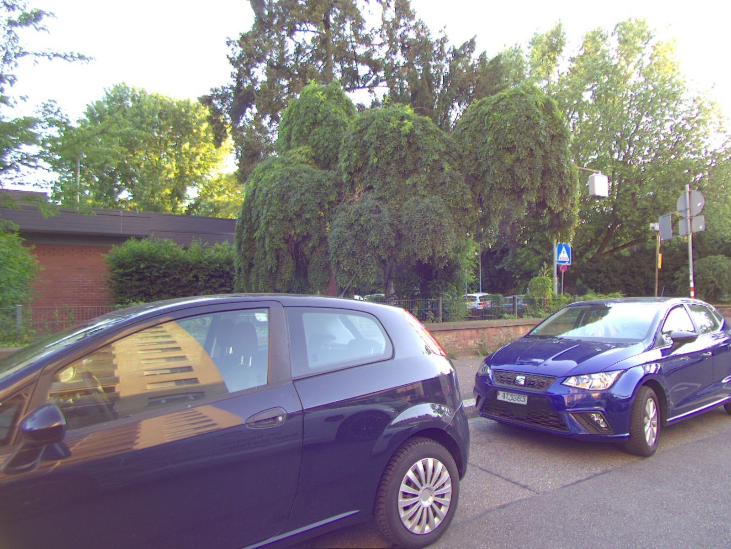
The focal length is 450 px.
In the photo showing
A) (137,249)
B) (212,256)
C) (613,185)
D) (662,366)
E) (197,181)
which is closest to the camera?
(662,366)

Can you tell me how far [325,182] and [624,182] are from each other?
25028mm

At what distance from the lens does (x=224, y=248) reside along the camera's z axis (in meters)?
15.5

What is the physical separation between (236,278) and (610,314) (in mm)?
8422

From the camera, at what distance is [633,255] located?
95.0 feet

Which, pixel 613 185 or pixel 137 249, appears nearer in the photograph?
pixel 137 249

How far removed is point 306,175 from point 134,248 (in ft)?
20.8

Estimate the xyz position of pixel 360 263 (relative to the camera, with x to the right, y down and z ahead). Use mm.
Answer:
(-107, -225, 9339)

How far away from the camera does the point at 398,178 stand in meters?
9.58

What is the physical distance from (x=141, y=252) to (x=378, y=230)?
26.3 ft

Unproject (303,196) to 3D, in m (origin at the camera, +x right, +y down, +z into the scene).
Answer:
(-1.36, -1.62, 9.72)

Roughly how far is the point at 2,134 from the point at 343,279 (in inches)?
274

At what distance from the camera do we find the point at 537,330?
5690 mm

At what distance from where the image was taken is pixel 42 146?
8.39 m

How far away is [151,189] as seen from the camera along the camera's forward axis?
4080 cm

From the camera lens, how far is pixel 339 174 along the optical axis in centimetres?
1019

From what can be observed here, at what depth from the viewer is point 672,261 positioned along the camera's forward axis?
27.6 m

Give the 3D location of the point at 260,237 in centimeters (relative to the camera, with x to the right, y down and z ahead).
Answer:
(-239, -82, 1023)

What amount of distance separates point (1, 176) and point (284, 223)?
5407mm

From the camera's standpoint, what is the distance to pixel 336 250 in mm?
8985

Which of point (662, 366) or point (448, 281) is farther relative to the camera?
point (448, 281)

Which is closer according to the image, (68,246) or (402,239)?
(402,239)

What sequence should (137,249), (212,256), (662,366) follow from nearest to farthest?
(662,366) → (137,249) → (212,256)
